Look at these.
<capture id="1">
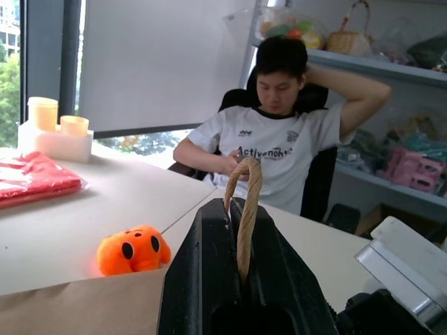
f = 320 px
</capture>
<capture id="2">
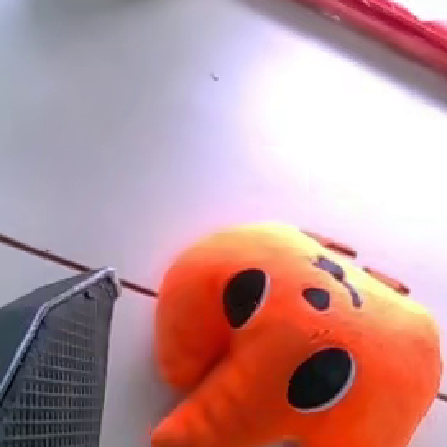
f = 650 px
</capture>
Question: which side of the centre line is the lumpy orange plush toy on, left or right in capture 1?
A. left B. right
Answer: A

